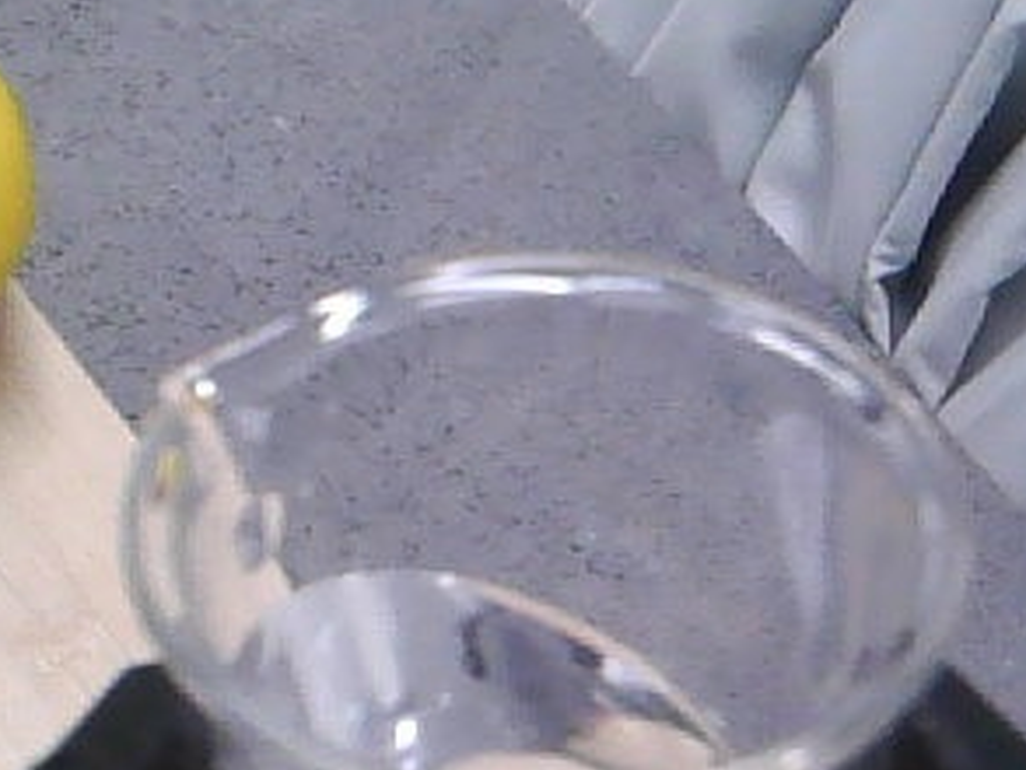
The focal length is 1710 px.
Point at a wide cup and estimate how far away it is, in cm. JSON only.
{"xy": [551, 568], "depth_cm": 12.7}
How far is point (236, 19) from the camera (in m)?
0.541
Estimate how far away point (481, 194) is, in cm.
55.5
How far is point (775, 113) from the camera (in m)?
0.660
